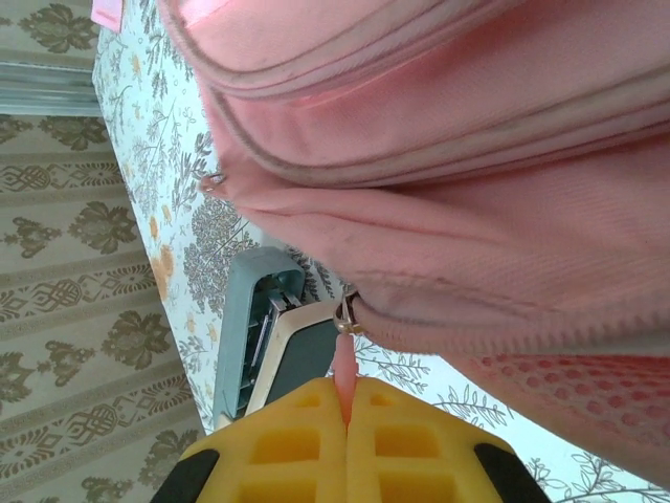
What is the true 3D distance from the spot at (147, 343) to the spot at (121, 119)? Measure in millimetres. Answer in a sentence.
I get 247mm.
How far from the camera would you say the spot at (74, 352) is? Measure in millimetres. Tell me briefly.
Close to 427mm.
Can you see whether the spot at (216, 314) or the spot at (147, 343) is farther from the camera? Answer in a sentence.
That's the spot at (147, 343).
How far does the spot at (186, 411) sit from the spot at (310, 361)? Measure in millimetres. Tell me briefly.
~336mm
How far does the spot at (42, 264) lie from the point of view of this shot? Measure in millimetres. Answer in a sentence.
I'd say 438mm.
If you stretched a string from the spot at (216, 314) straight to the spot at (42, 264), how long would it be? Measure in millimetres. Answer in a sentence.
The distance is about 251mm.
